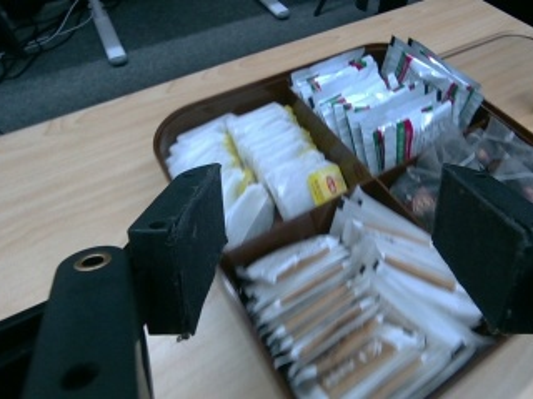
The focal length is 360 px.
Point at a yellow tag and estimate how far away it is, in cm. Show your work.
Location: (325, 180)
Endpoints: (309, 192), (341, 176)
Size in pixels = sqrt((341 - 309)**2 + (192 - 176)**2) = 36 px
Physical size ~ 2.9 cm
Distance from the camera = focal length * physical size / size in pixels = 360 * 2.9 / 36 = 29.0 cm
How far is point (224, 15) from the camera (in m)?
1.89
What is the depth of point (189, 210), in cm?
8.3
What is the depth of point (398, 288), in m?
0.21
